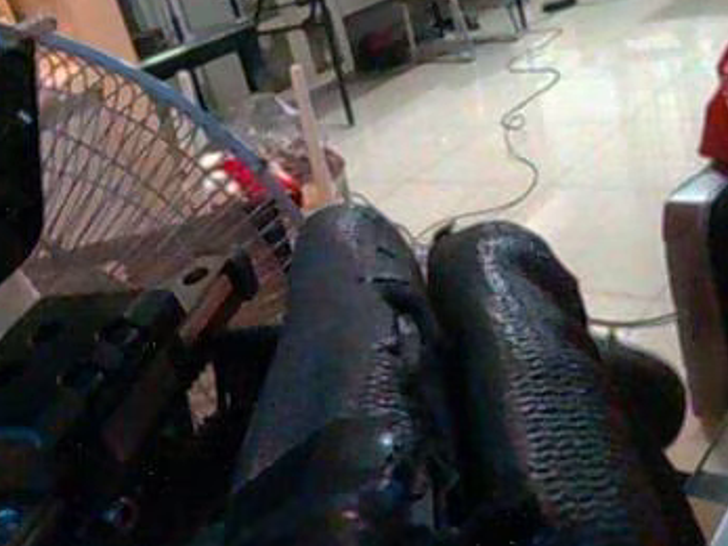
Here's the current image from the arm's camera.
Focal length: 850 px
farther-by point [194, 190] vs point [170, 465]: 11 inches.
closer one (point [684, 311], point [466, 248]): Point [466, 248].
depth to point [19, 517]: 5 inches.
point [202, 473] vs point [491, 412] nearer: Point [491, 412].
